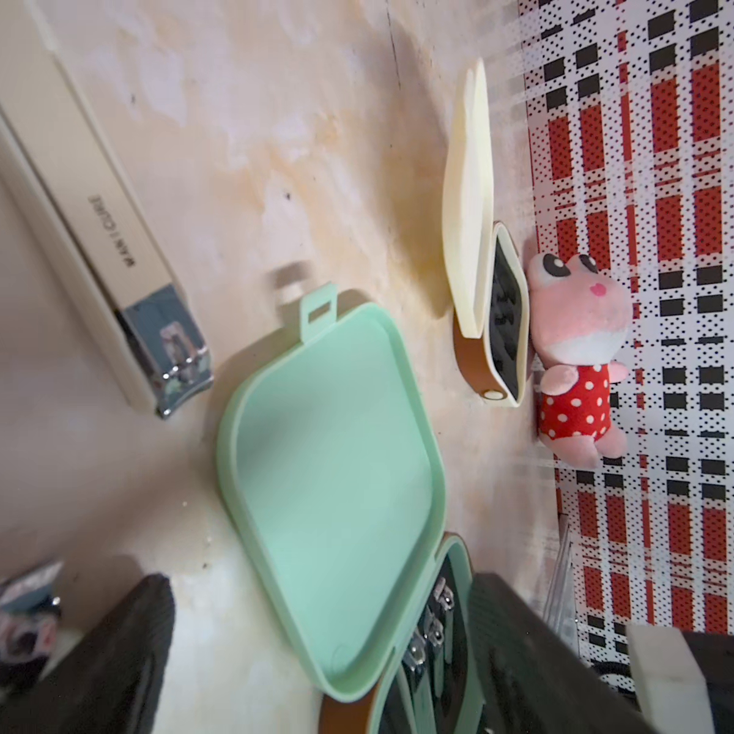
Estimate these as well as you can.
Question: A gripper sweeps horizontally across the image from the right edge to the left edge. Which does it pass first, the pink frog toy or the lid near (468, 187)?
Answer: the pink frog toy

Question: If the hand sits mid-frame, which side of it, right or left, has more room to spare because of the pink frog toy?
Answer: left

